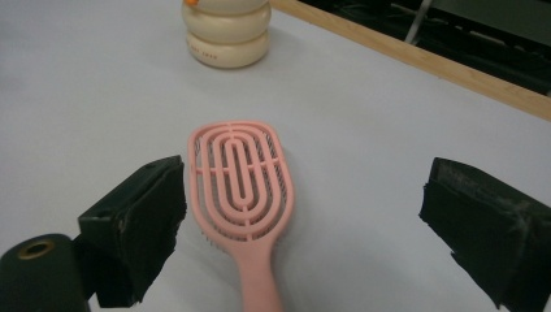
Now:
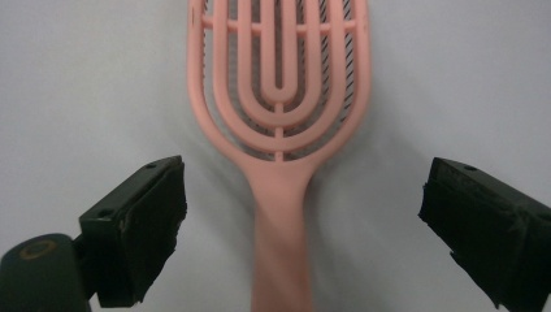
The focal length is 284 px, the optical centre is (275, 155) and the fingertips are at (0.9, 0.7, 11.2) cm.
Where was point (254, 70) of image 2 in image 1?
[227, 192]
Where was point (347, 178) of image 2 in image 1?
[300, 253]
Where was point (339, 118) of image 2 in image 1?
[281, 209]
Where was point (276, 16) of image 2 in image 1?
[235, 162]
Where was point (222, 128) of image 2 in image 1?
[213, 225]
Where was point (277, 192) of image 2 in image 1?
[253, 260]
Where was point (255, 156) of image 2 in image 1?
[235, 239]
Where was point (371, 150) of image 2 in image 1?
[311, 233]
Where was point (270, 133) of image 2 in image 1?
[242, 224]
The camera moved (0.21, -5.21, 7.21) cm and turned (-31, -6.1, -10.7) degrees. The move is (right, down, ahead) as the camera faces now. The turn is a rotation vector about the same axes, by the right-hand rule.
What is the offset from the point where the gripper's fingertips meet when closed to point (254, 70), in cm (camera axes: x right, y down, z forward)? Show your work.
Match in image 1: (227, 192)
Lens distortion: small
Corrected for the turn = (227, 192) rotated by (31, 6.1, 10.7) degrees = (264, 25)
Parallax in y = 25 − 70 = -45 px
Pixels from centre = 25 − 155 = -130 px
Depth = (focal length × move down − pixels from centre × move ahead) / parallax = (284 × (-5.21) − (-130) × 7.21) / (-45) = (-1479.64 − (-937.3)) / (-45) = -542.34 / (-45) = 12.1 cm
Right of the camera = (x − centre x) × depth / focal length = (254 − 275) × 12.1 / 284 = -0.9 cm
Down from the camera = (y − centre y) × depth / focal length = (70 − 155) × 12.1 / 284 = -3.6 cm
From the fingertips = (right, down, depth) − fingertips = (-0.9, -3.6, 12.1) − (0.9, 0.7, 11.2) = (-1.8, -4.3, 0.9) cm
Between the fingers? no
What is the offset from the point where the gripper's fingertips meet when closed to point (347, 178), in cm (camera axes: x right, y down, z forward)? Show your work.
Match in image 1: (300, 253)
Lens distortion: small
Corrected for the turn = (300, 253) rotated by (31, 6.1, 10.7) degrees = (326, 102)
Parallax in y = 102 − 178 = -76 px
Pixels from centre = 102 − 155 = -53 px
Depth = (focal length × move down − pixels from centre × move ahead) / parallax = (284 × (-5.21) − (-53) × 7.21) / (-76) = (-1479.64 − (-382.13)) / (-76) = -1097.51 / (-76) = 14.4 cm
Right of the camera = (x − centre x) × depth / focal length = (347 − 275) × 14.4 / 284 = 3.7 cm
Down from the camera = (y − centre y) × depth / focal length = (178 − 155) × 14.4 / 284 = 1.2 cm
From the fingertips = (right, down, depth) − fingertips = (3.7, 1.2, 14.4) − (0.9, 0.7, 11.2) = (2.8, 0.5, 3.2) cm
Between the fingers? no
